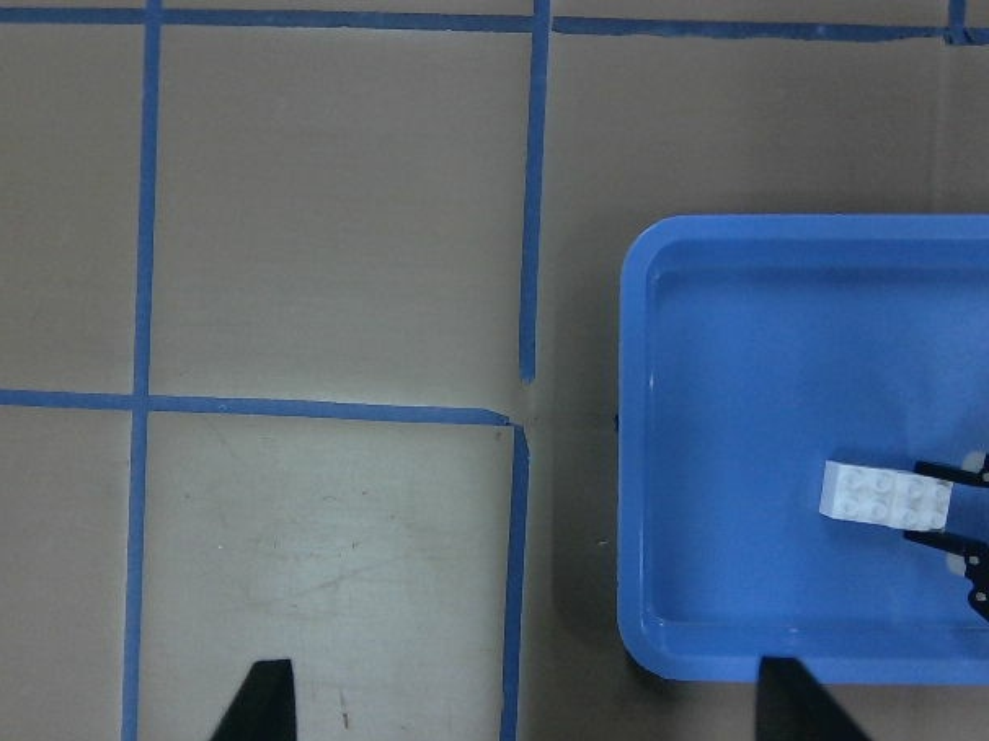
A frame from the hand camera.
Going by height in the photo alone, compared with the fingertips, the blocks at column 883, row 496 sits higher.
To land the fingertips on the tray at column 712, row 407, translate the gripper 134 mm to the right, 18 mm up and 303 mm forward.
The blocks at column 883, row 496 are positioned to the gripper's right.
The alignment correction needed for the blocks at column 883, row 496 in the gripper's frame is 226 mm to the right and 31 mm down.
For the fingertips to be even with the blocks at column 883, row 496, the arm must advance 273 mm.
